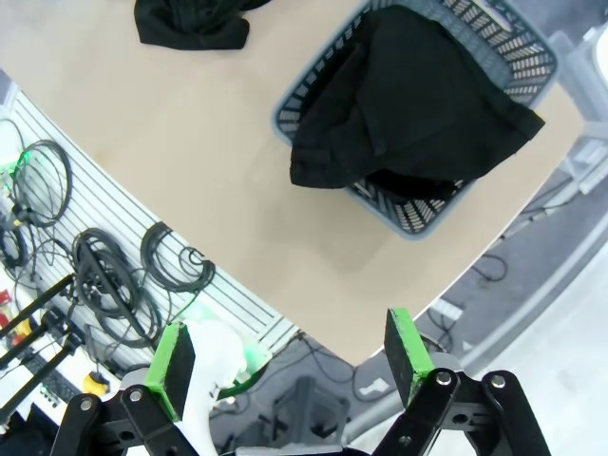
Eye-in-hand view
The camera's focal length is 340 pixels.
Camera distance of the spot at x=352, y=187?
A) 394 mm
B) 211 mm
A

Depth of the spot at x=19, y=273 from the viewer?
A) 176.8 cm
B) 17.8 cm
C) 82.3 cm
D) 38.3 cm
C

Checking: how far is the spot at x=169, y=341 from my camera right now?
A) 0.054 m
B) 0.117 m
B

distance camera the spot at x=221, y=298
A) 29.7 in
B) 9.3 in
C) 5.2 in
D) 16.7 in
A

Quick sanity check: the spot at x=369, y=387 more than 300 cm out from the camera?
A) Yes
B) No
B

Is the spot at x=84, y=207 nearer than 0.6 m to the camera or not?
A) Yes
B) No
B

